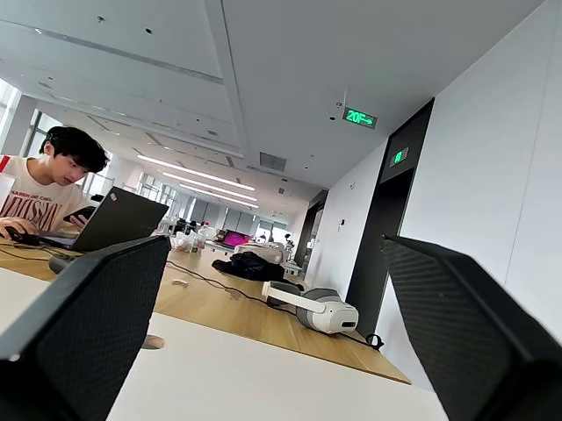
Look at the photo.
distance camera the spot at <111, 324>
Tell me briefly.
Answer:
The distance from the camera to the spot at <111, 324> is 66mm.
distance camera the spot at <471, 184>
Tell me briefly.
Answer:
The distance from the camera to the spot at <471, 184> is 1520mm.
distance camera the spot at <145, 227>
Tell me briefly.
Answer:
The distance from the camera to the spot at <145, 227> is 1063mm.
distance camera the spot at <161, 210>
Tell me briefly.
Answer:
The distance from the camera to the spot at <161, 210> is 1081mm.
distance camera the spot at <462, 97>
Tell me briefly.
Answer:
The distance from the camera to the spot at <462, 97> is 1878mm.
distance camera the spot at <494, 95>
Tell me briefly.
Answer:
The distance from the camera to the spot at <494, 95> is 1550mm.
